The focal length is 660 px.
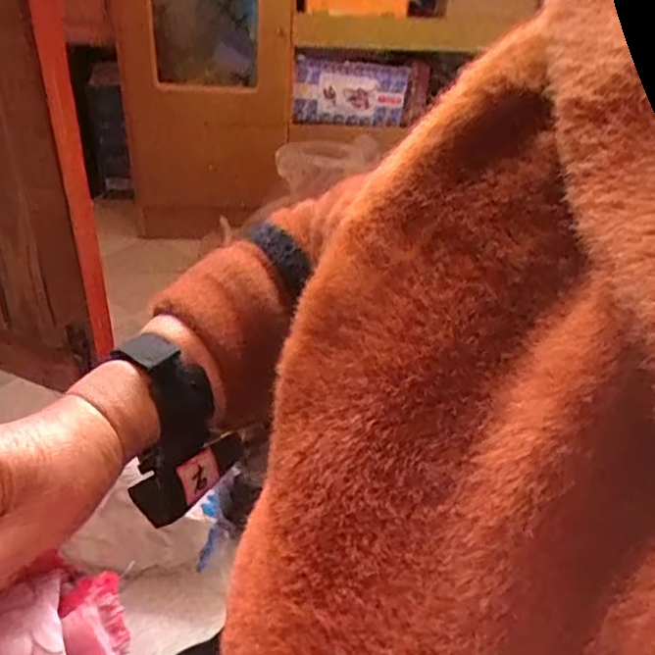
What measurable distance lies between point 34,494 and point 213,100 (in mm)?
995

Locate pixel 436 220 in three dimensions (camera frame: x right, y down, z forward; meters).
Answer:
(0.035, -0.034, 0.209)

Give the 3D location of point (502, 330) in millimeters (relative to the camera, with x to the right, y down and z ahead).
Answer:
(50, 1, 187)

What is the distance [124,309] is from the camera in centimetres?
117.5

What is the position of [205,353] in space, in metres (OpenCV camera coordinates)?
(-0.068, 0.015, 0.368)

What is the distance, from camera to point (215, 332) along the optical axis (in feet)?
1.239

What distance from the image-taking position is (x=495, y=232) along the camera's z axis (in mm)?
199

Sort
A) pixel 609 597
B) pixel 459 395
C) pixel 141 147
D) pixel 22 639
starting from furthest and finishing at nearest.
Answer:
1. pixel 141 147
2. pixel 22 639
3. pixel 459 395
4. pixel 609 597

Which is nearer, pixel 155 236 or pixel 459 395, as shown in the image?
pixel 459 395

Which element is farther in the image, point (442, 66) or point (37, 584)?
point (442, 66)

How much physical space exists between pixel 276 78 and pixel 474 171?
115.6cm

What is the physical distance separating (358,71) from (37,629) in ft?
3.621

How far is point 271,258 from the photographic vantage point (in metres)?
0.409

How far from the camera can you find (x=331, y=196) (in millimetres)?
410

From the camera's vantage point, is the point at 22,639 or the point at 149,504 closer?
the point at 22,639

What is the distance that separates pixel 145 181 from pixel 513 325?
1103 millimetres

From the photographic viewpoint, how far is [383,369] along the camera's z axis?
0.190m

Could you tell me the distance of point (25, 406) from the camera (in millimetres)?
1034

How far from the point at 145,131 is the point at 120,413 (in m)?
0.866

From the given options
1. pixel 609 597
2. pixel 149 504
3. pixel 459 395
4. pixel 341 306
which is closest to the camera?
pixel 609 597

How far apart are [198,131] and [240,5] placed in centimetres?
22.8

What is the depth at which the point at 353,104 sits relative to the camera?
4.112ft

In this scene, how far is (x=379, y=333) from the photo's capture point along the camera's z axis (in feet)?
0.642
